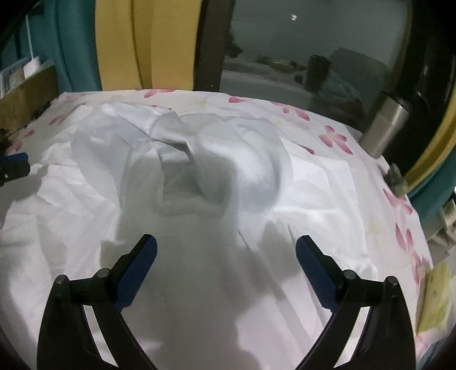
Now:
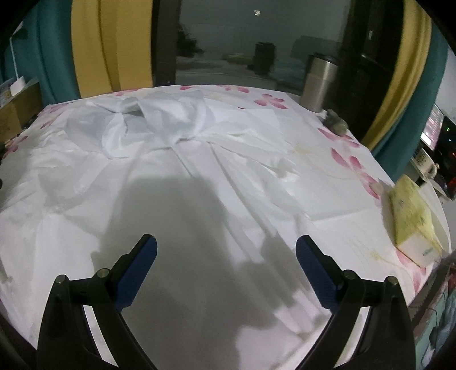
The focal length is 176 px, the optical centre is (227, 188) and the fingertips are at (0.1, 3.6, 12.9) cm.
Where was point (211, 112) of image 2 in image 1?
[293, 168]
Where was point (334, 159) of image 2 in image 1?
[396, 240]
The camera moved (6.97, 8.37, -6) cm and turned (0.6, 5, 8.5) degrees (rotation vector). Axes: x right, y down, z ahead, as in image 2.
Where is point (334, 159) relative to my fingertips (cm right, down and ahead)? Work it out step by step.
Same point in image 1: (396, 240)
Lens distortion: too large to triangulate
Depth by eye ~ 23.2 cm
Right of the camera ~ 16.5 cm
Down from the camera ~ -4.5 cm
Offset = (right, down, depth) - fingertips = (16.5, -4.5, 23.2) - (0.1, 3.6, 12.9) = (16.4, -8.1, 10.3) cm
Between the fingers? no
